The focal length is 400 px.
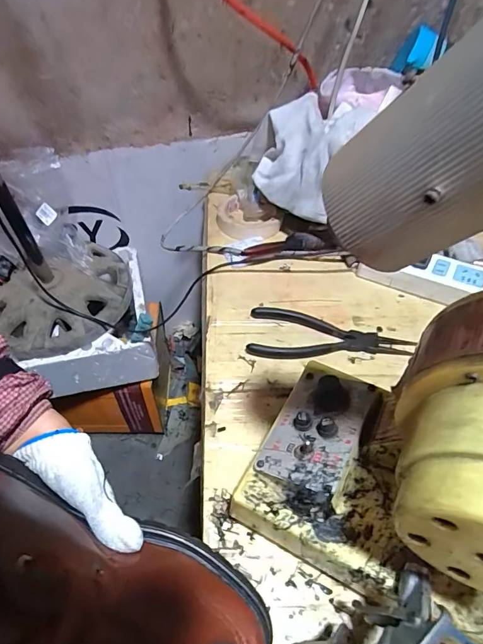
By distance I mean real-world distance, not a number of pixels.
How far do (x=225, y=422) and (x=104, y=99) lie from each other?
0.592 m

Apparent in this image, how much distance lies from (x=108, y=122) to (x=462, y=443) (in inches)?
29.12

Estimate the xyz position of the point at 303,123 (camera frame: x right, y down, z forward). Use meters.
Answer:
(0.074, -0.251, 0.592)

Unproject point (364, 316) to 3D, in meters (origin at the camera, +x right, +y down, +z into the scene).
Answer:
(0.149, 0.000, 0.542)

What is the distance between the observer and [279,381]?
18.29 inches

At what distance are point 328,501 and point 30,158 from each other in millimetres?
737

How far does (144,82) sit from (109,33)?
0.078 meters

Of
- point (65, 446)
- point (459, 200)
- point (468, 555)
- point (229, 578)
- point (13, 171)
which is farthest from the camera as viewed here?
point (13, 171)

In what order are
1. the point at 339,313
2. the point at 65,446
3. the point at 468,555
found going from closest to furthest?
the point at 468,555
the point at 65,446
the point at 339,313

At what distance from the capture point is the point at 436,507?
0.651 feet

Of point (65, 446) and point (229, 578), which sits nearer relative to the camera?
point (229, 578)

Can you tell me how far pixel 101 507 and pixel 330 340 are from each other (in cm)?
32.8

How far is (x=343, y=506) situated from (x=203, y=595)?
0.131m

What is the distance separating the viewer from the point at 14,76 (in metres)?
0.655

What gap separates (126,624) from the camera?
0.650ft

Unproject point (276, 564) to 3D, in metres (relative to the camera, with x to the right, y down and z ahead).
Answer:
(0.030, 0.211, 0.329)

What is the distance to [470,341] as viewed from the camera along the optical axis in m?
0.245

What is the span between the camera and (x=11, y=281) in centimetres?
73.2

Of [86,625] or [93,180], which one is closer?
[86,625]

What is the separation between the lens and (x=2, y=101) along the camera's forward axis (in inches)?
26.40

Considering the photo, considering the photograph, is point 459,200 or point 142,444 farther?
point 142,444

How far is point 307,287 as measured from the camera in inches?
22.45

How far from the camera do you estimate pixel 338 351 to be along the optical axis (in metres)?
0.495
